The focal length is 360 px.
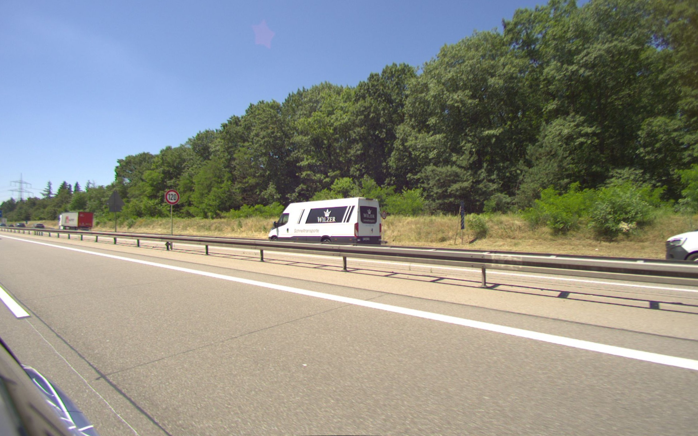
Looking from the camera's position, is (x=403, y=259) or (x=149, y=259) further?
(x=149, y=259)

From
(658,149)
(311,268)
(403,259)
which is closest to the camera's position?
(403,259)

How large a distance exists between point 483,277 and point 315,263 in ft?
18.6

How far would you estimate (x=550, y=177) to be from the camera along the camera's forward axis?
34893 mm

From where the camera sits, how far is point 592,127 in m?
38.7

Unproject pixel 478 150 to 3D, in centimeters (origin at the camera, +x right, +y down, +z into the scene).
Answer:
(1507, -720, 4049)

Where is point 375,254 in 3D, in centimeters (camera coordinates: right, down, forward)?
(82, 94, 925)

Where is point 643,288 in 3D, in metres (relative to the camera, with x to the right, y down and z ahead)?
(6.59, 1.52, 7.96)

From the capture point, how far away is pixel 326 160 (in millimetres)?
62405

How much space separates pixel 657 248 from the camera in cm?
2103

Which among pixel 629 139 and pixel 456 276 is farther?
pixel 629 139

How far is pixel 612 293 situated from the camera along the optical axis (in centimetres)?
707

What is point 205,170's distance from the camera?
73.2 m

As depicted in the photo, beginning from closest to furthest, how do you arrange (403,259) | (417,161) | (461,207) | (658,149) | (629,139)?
(403,259)
(461,207)
(658,149)
(629,139)
(417,161)

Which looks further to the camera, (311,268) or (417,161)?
(417,161)

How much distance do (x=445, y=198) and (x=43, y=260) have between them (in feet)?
112

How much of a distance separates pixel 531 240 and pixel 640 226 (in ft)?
20.1

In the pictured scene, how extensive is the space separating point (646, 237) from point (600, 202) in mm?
3184

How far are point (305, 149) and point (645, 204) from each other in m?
51.1

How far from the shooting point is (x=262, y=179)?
78363 millimetres

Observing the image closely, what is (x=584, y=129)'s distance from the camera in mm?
36625

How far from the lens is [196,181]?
258 feet

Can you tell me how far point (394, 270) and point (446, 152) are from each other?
37066 mm
